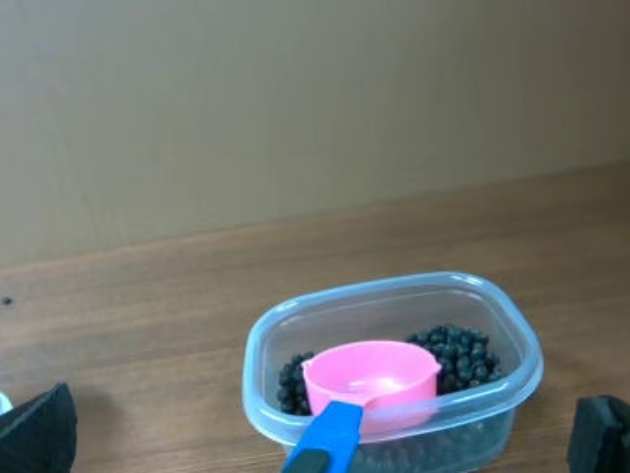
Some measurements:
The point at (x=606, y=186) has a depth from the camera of 23.4in.
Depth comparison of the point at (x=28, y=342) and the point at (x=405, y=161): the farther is the point at (x=405, y=161).
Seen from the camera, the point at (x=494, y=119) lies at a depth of 24.0in.
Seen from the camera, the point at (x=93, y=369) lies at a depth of 17.4in.
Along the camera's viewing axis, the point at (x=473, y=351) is 12.8in out.
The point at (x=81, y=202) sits 24.7in from the camera.
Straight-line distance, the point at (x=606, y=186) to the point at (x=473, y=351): 15.1in.
